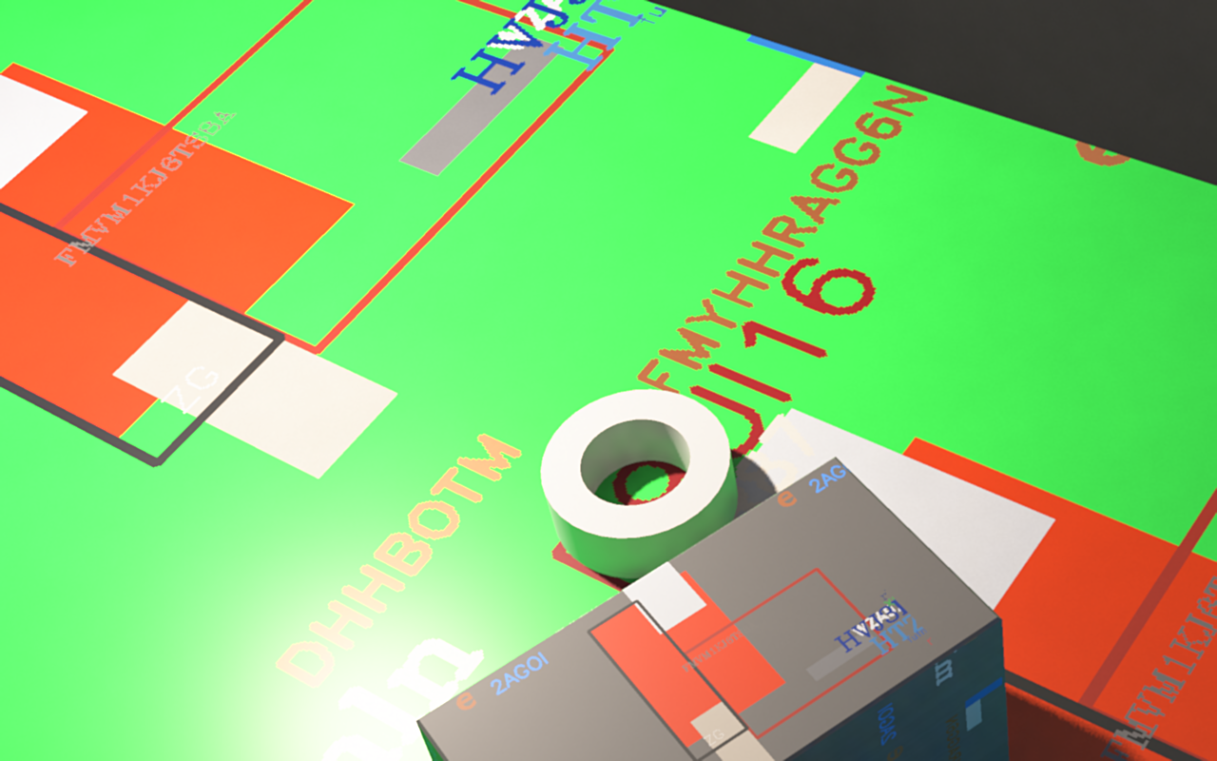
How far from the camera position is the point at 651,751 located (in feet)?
1.612

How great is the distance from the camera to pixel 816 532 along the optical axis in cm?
52.5

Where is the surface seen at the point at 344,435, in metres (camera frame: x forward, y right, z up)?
(0.667, -0.081, -0.017)

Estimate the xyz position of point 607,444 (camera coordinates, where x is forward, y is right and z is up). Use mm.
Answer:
(631, 0, -19)

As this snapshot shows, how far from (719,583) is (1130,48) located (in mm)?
672

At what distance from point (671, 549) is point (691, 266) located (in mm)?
121

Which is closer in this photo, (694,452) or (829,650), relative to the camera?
(829,650)

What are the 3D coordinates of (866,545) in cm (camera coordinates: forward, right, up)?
(52.0, 6.2, -4.0)

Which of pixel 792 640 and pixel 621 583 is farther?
pixel 621 583

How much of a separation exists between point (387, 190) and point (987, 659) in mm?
313

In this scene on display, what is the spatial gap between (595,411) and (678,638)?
133 mm

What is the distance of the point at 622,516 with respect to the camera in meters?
0.604

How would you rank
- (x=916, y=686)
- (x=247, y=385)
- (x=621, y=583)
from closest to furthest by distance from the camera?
(x=916, y=686), (x=621, y=583), (x=247, y=385)

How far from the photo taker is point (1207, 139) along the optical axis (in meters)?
1.118

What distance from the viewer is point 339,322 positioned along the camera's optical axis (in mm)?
700

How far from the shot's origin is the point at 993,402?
0.634m

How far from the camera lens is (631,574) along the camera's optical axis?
2.004 ft

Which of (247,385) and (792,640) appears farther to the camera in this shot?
(247,385)

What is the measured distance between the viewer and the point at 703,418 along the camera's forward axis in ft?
2.043

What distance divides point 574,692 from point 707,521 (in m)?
0.112

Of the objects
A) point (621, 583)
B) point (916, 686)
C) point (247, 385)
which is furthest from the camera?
point (247, 385)

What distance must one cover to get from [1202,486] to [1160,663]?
61 millimetres

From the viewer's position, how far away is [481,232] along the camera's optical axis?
71.8 centimetres
